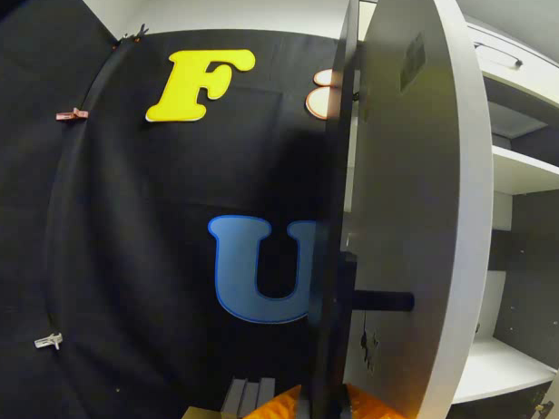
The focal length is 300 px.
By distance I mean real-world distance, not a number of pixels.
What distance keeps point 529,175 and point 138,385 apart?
1.086 metres

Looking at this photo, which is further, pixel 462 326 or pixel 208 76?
pixel 208 76

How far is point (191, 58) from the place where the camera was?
0.707 m

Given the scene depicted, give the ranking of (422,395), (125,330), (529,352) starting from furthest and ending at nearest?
(125,330) → (529,352) → (422,395)

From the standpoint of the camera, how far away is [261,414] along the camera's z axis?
0.085 meters

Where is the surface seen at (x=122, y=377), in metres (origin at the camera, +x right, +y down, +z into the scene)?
(-0.472, 0.503, 0.601)

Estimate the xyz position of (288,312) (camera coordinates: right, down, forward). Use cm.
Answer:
(1.7, 28.0, 65.8)

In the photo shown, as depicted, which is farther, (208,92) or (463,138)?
(208,92)

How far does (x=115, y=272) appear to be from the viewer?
634mm

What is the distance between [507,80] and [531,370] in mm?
609

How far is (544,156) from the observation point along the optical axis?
0.432 metres

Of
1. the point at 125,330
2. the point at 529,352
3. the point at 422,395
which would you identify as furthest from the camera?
the point at 125,330

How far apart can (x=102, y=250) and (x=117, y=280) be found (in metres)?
0.093

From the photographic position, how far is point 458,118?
9.1 centimetres

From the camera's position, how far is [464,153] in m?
0.090

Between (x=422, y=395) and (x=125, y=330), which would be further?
(x=125, y=330)

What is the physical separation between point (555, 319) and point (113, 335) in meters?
1.042

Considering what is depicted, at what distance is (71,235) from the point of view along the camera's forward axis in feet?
2.057

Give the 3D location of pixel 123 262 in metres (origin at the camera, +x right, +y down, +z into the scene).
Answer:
(-0.391, 0.132, 0.639)

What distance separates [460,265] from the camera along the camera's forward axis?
8.7 centimetres

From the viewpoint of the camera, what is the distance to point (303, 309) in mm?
659

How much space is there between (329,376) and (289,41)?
914 mm

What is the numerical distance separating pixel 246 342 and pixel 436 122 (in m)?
0.693
